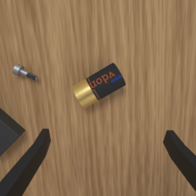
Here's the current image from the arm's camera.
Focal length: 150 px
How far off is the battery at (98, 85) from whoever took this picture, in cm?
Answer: 18 cm
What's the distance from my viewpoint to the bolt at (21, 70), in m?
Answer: 0.20 m
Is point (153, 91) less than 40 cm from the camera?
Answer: Yes
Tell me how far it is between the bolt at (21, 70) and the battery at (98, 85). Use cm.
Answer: 11 cm
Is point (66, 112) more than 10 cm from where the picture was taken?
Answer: Yes
